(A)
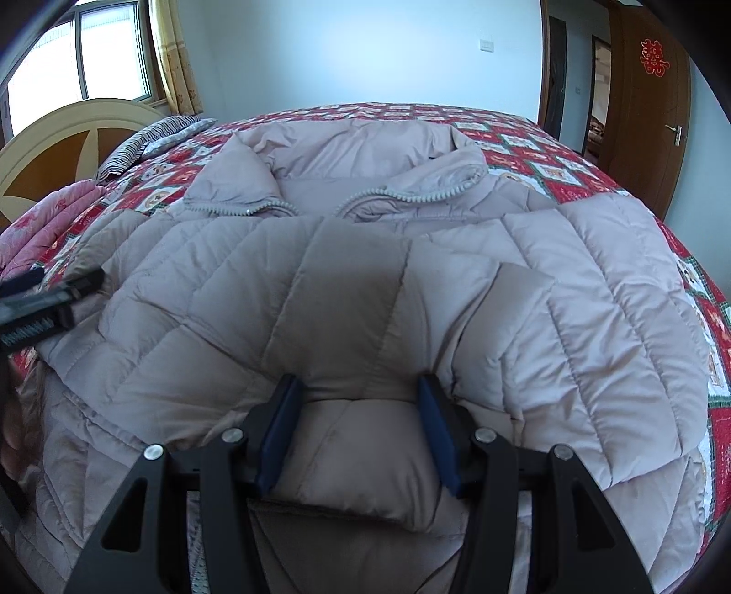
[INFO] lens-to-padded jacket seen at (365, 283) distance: 12.0 centimeters
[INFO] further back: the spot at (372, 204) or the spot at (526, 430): the spot at (372, 204)
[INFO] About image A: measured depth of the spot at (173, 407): 8.8 centimeters
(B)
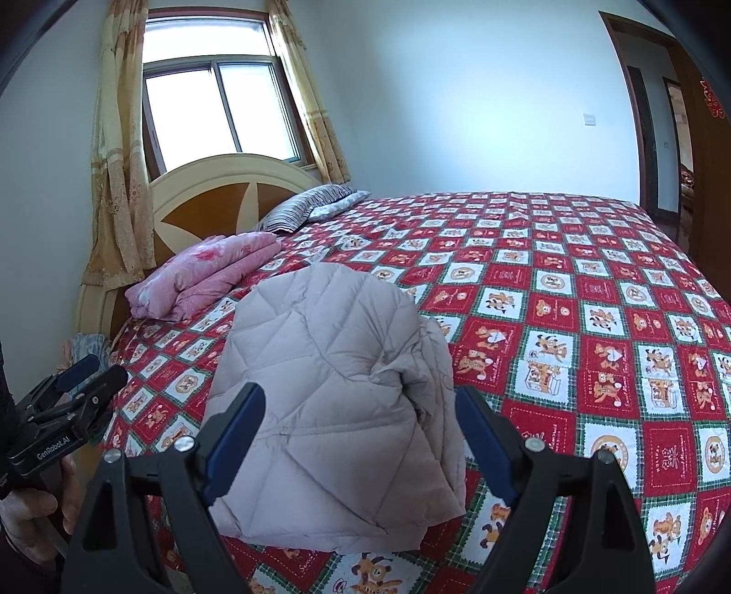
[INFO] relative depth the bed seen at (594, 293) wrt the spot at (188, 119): -75.2 centimeters
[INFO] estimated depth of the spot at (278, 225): 130.4 centimeters
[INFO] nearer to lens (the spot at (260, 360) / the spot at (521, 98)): the spot at (260, 360)
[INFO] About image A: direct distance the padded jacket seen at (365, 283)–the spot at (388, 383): 4.3 centimeters
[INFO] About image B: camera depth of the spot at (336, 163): 187.4 centimeters
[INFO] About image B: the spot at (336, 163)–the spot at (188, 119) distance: 112.1 centimeters
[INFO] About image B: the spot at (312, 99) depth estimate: 158.9 centimeters
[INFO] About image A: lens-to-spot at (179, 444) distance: 8.1 centimeters
